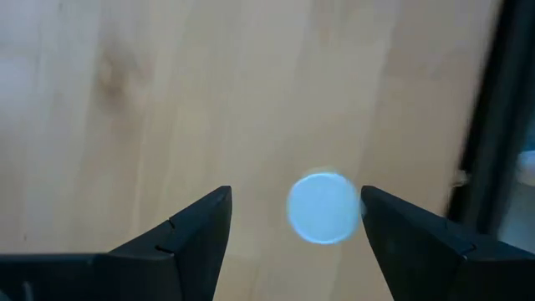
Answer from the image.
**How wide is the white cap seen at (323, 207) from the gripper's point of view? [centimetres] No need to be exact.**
3 centimetres.

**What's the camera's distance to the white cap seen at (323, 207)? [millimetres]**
100 millimetres.

